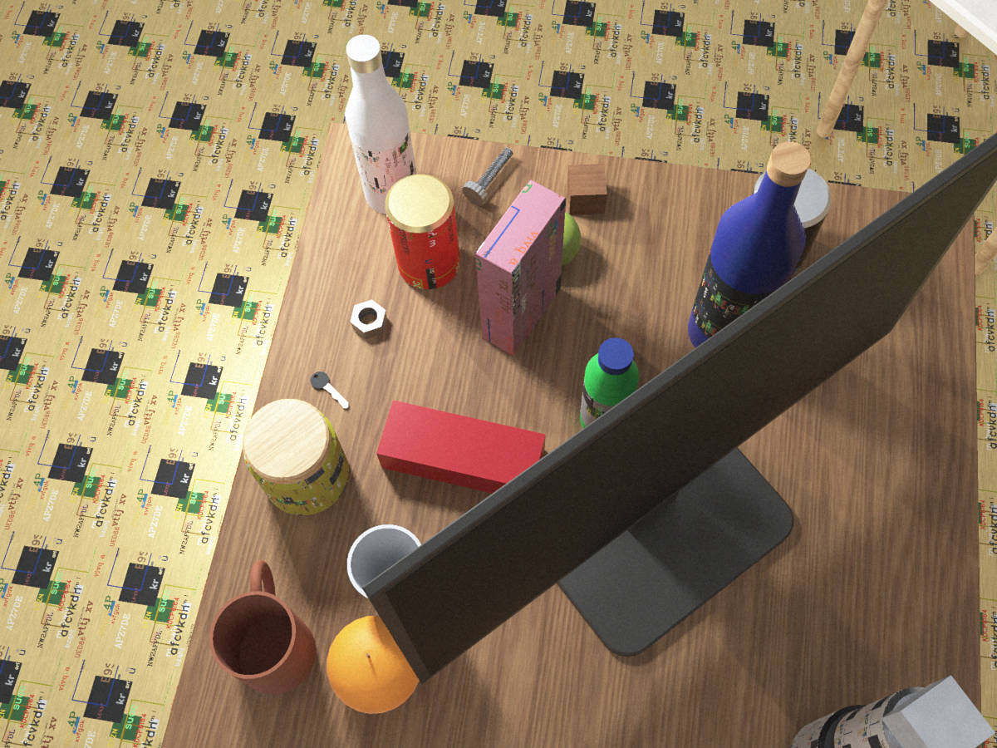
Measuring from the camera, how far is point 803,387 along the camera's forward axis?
934 millimetres

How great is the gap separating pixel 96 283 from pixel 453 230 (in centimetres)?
113.3

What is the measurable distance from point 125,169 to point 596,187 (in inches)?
49.16

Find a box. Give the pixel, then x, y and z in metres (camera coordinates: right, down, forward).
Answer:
[521, 266], at (0.020, -0.095, 0.962)

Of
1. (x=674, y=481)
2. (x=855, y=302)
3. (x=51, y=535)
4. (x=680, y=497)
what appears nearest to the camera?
(x=855, y=302)

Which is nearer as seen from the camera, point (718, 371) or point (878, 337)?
point (718, 371)

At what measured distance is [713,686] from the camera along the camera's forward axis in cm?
97.0

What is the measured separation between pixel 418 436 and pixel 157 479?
0.939 m

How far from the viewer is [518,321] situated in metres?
1.048

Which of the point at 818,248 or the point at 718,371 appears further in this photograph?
the point at 818,248

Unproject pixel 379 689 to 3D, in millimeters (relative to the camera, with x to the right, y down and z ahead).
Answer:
(-100, 264, 909)

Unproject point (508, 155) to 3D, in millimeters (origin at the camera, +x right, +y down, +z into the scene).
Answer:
(10, -238, 1183)

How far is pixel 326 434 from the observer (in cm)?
96.2

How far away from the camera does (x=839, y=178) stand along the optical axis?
6.643 feet

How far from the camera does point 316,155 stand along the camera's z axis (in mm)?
2072

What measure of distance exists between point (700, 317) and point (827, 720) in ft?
1.269

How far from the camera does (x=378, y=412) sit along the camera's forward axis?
108.3 centimetres

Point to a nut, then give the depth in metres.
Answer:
(365,311), 1.119 metres

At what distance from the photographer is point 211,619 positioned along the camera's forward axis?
3.294ft
